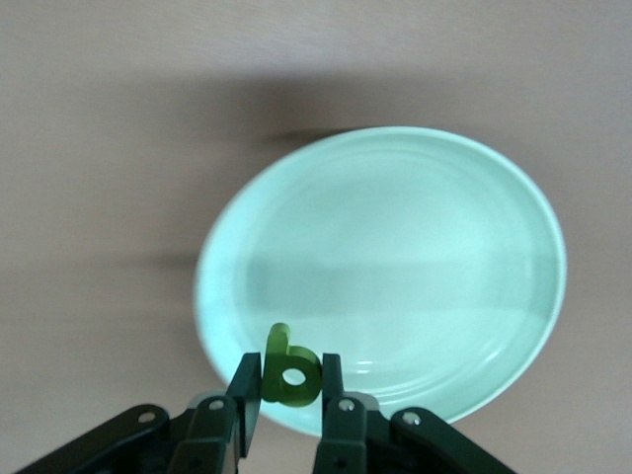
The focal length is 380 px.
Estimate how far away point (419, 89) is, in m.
0.19
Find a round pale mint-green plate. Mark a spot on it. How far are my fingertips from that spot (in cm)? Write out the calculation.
Where the fingertips would meet: pixel (293, 377), depth ≈ 16.4 cm
Round pale mint-green plate: pixel (405, 249), depth ≈ 21.6 cm
Forward = object depth − fingertip depth = 21.6 − 16.4 = 5.2 cm
Right of the fingertips ≈ 6.0 cm
Down from the fingertips ≈ -5.4 cm
Distance = √(forward² + right² + down²) = √(5.2² + 6.0² + (-5.4)²) = 9.6 cm
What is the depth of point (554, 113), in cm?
19.1
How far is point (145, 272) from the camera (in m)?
0.22
